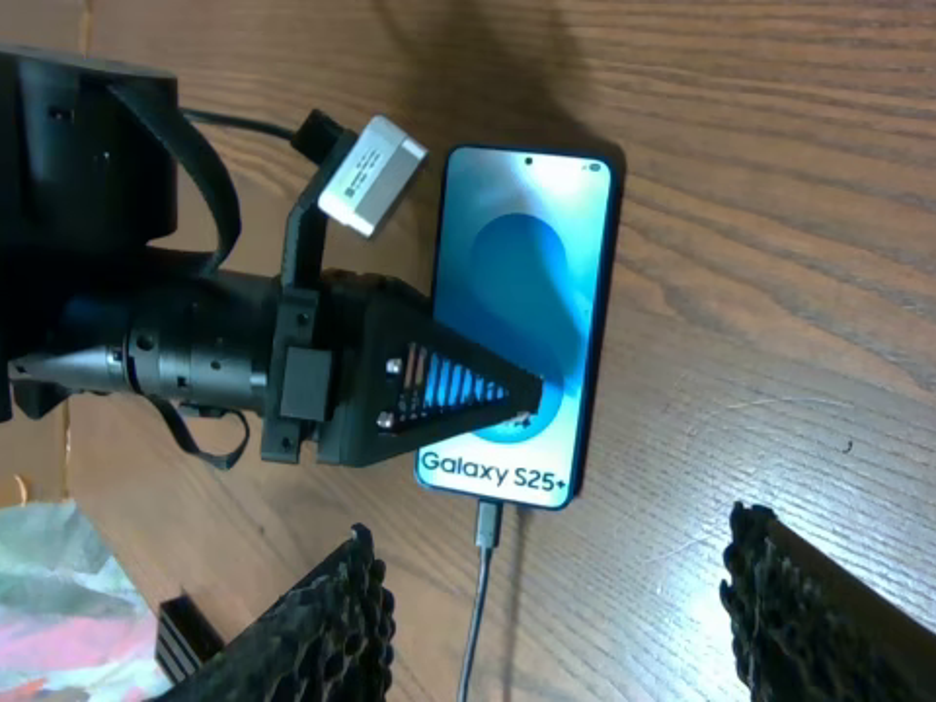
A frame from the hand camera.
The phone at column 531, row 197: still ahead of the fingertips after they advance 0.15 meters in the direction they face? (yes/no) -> Yes.
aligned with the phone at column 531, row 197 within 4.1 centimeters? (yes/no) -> Yes.
